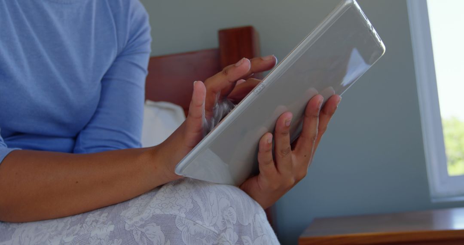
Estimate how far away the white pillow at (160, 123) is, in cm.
172.1
